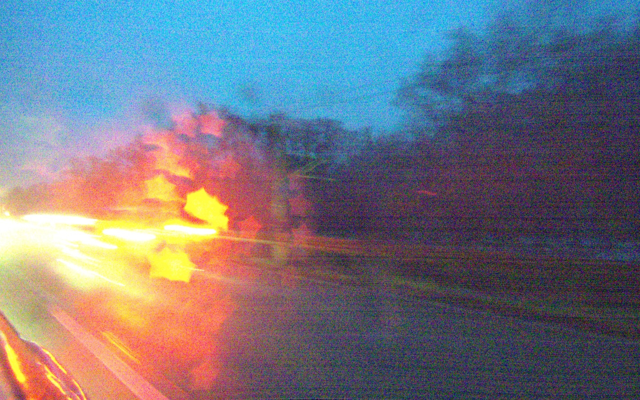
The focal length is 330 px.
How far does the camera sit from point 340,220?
3929 cm

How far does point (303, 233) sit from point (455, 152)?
27.3 m

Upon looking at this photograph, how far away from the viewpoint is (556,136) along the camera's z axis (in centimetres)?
1723

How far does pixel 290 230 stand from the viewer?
786cm

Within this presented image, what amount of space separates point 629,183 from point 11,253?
138 feet

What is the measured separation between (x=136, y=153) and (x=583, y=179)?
64075 mm

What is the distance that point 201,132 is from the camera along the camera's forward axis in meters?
47.4

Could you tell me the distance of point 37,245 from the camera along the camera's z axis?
498 inches

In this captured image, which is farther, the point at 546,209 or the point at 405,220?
the point at 546,209

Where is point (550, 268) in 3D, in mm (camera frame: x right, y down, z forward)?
(3177, 913, 4479)

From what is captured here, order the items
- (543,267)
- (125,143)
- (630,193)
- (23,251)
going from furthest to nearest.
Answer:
(125,143) > (630,193) > (23,251) > (543,267)

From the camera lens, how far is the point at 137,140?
6033cm

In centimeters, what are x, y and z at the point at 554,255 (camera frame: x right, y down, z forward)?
(321, 74, 446)

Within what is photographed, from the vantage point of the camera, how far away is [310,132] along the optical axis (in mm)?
49448

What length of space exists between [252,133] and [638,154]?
4230 cm

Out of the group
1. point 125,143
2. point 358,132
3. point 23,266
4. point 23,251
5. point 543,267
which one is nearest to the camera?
point 543,267

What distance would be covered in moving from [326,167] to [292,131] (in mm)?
10916

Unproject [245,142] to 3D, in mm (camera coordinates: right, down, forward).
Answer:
(-9774, -7778, 46992)

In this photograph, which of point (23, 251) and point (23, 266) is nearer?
point (23, 266)

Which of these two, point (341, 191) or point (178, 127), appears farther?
point (178, 127)

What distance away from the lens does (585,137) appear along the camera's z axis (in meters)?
23.6

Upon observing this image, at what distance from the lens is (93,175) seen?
240 ft

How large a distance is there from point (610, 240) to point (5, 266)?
33.9 meters
